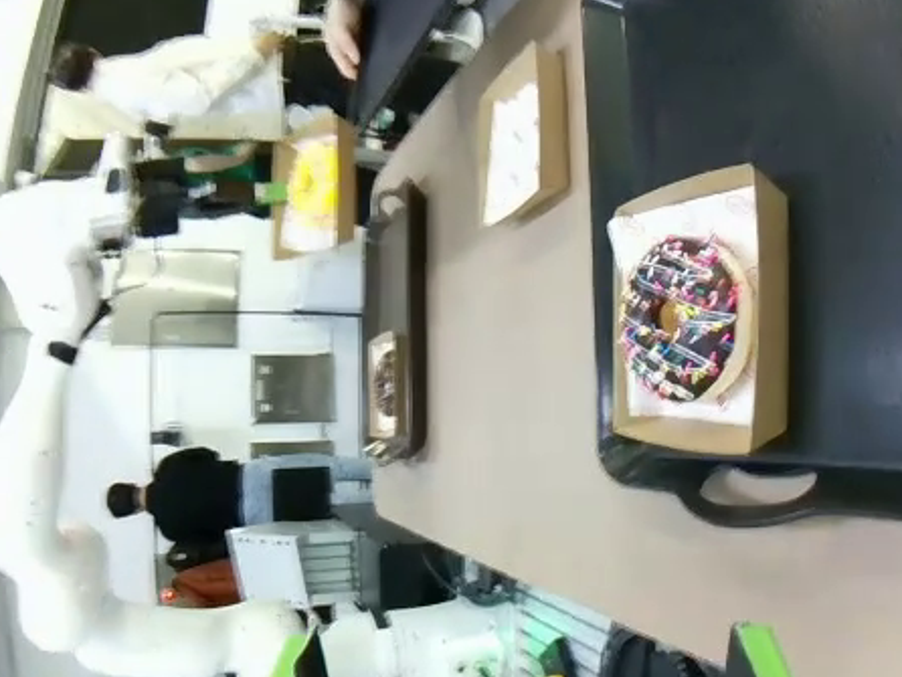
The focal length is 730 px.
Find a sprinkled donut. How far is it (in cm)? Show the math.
Pixel: (680, 302)
Edge pixels: (670, 398), (687, 238)
Span in the image = sqrt((687 - 670)^2 + (398 - 238)^2) = 161 px
True span: about 9.0 cm
Depth = focal length * true span / span in the image = 730 * 9.0 / 161 = 40.8 cm
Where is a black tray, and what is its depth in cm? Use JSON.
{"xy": [775, 55], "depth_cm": 35.3}
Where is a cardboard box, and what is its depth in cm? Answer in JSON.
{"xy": [672, 433], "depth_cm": 40.7}
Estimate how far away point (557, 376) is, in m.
0.62
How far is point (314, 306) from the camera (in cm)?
445.0
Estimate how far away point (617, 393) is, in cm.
46.1
